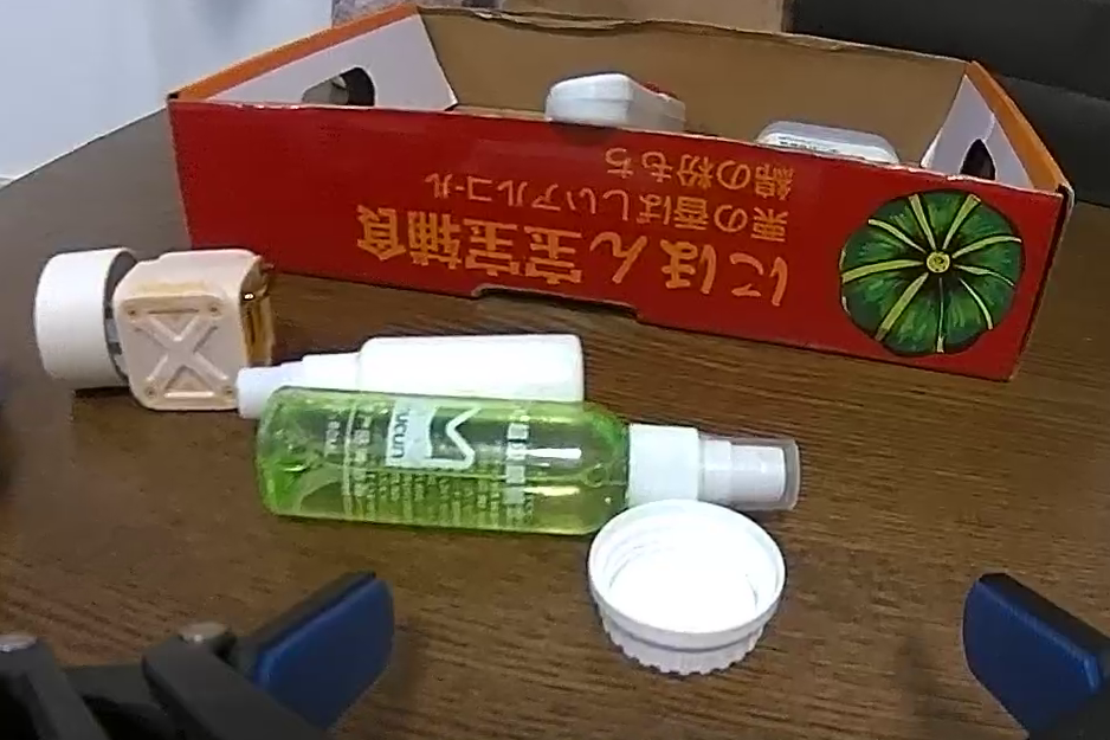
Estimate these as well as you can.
Report the longest visible dimension of the green spray bottle at column 478, row 465. In m, please. 0.130 metres
distance from camera to the red cardboard box at column 445, row 187? In m, please. 0.288 metres
is the white cap at column 682, row 578 over 0.017 metres wide
(Y/N) Y
Looking at the picture, what's the actual width of the green spray bottle at column 478, row 465? In m, please. 0.030 metres
